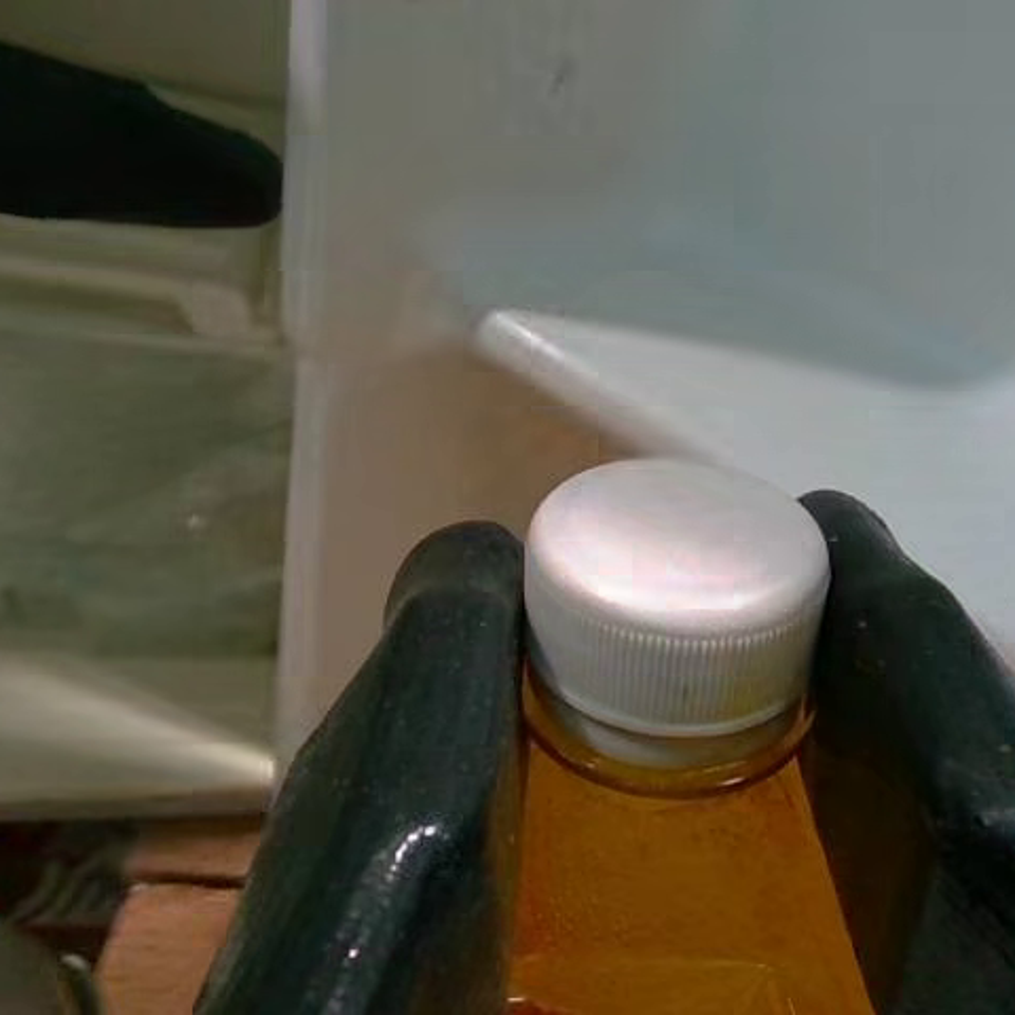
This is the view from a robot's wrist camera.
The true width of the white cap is 0.026 metres.
